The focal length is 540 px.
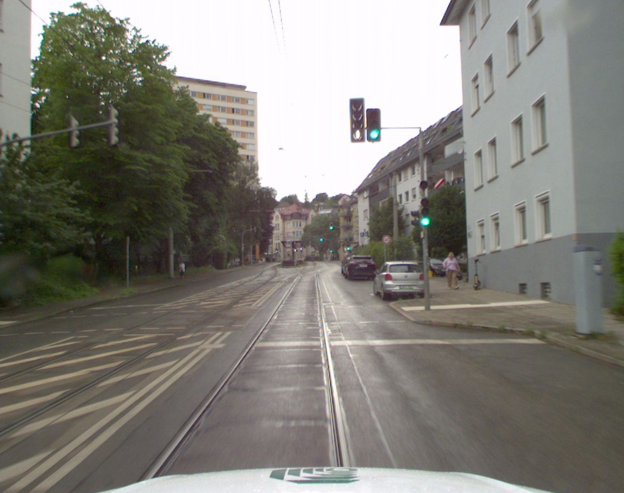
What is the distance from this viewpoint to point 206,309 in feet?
62.7

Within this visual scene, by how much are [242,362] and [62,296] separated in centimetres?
1940

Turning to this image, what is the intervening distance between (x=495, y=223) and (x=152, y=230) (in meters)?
21.2

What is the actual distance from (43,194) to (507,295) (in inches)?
703

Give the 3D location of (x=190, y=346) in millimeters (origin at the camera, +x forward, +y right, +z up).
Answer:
(11167, -2575, -2085)

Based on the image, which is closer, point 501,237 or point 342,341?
point 342,341

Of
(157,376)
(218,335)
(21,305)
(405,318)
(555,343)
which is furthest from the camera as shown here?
(21,305)

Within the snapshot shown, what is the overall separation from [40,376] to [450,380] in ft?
20.4

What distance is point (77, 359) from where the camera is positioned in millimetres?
9913

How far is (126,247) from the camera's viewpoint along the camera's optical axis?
34.8m

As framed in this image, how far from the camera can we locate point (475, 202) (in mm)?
23908

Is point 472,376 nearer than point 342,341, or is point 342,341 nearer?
point 472,376

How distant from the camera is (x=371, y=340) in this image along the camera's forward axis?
35.9 feet

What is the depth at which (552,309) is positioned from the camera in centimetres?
1462

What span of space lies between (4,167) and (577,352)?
19.6 metres

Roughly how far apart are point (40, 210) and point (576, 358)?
1965 centimetres

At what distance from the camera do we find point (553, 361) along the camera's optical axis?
8387mm

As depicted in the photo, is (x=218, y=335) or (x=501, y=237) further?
(x=501, y=237)

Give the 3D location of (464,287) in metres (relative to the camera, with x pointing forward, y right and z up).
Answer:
(24.76, 7.00, -1.89)

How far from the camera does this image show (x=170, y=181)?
32986 mm

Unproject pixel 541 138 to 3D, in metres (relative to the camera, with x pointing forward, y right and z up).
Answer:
(17.67, 7.48, 3.43)

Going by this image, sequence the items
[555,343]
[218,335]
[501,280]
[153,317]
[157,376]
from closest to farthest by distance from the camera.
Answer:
[157,376]
[555,343]
[218,335]
[153,317]
[501,280]

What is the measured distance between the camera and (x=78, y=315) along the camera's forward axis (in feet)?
65.8
